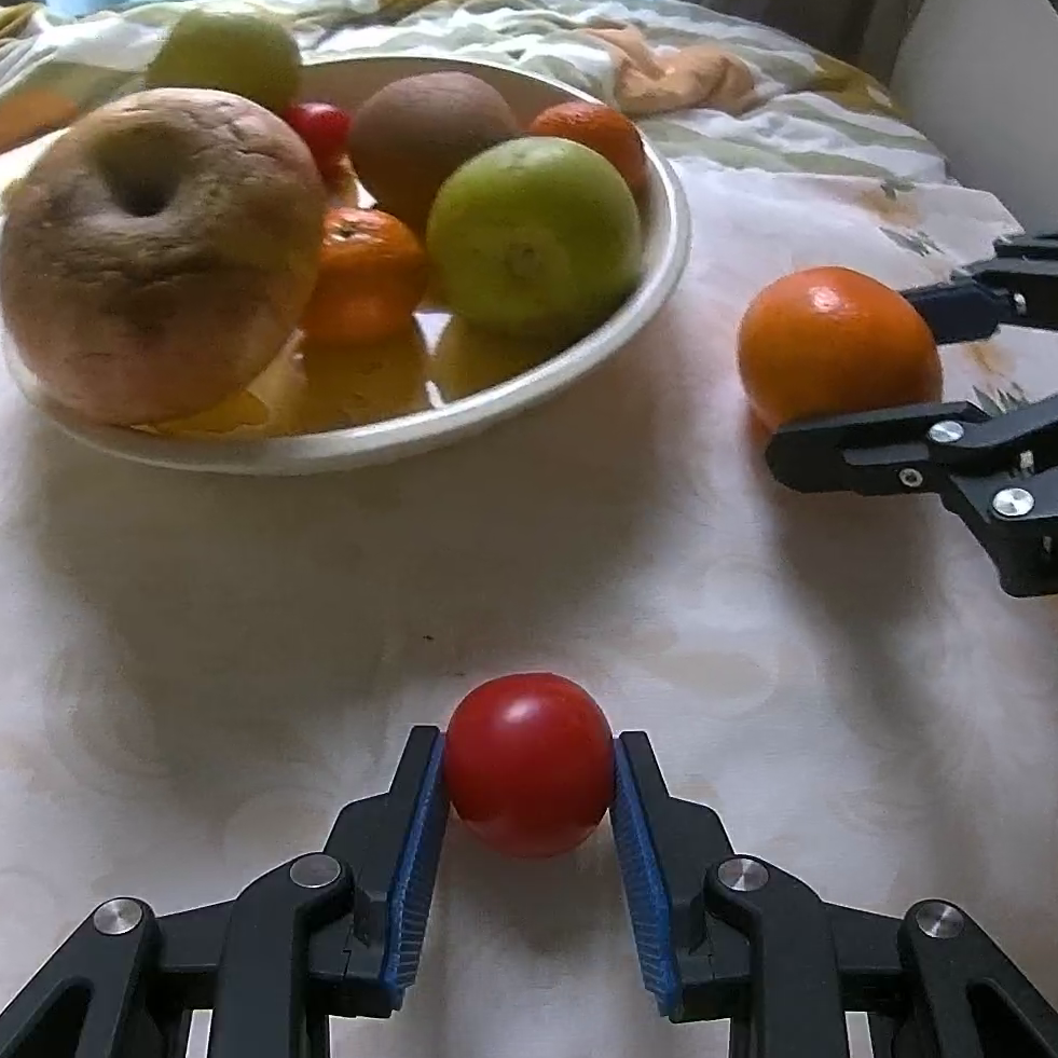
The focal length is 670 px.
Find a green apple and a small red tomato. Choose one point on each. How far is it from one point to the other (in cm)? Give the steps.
Green apple: pixel (536, 237), depth ≈ 13.5 cm
Small red tomato: pixel (531, 778), depth ≈ 10.4 cm
Difference across the image ≈ 10.8 cm
Depth difference = 13.5 − 10.4 = 3.1 cm
Distance = √(difference across the image² + depth difference²) = √(10.8² + 3.1²) = 11.2 cm
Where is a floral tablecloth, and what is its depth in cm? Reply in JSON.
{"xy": [105, 696], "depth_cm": 12.7}
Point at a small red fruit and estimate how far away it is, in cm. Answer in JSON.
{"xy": [317, 127], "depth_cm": 17.9}
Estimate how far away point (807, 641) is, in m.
0.149
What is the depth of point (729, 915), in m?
0.074
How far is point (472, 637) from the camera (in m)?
0.142
